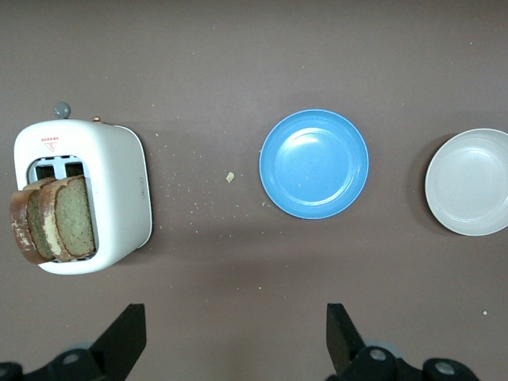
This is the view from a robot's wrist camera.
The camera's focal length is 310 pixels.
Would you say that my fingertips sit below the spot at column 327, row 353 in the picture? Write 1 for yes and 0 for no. 0
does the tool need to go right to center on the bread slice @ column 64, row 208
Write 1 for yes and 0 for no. 0
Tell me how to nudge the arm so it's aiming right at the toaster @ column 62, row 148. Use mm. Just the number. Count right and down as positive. -258, -102
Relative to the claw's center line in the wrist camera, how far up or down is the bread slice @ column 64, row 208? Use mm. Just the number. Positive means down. -24
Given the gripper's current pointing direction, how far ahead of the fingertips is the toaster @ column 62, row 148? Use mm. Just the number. 265
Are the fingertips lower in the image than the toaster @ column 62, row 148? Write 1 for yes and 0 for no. 1
